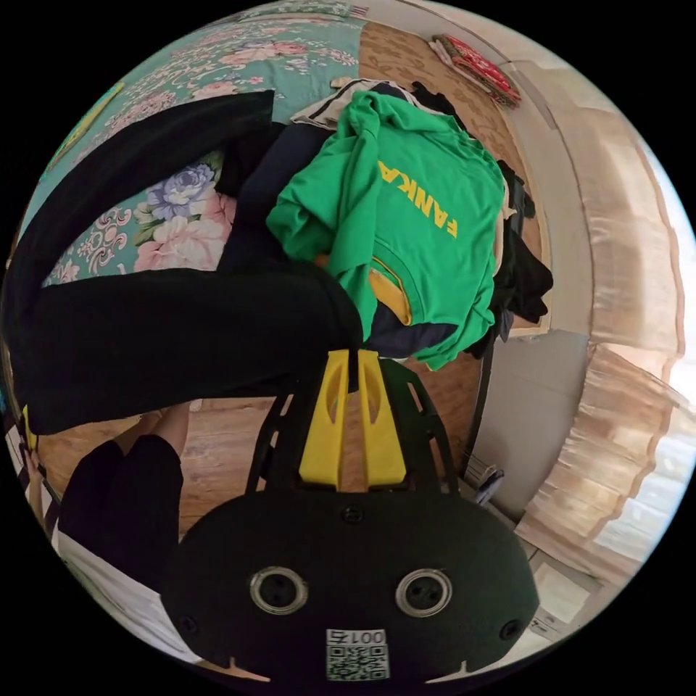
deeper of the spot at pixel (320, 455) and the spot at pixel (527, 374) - the spot at pixel (527, 374)
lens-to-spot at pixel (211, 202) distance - 8.3 in
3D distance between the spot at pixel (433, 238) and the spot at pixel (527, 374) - 51.2 in
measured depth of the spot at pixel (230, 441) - 31.6 in
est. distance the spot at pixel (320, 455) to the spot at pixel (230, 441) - 38.8 in
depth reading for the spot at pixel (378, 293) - 11.5 in
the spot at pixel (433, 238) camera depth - 12.1 in
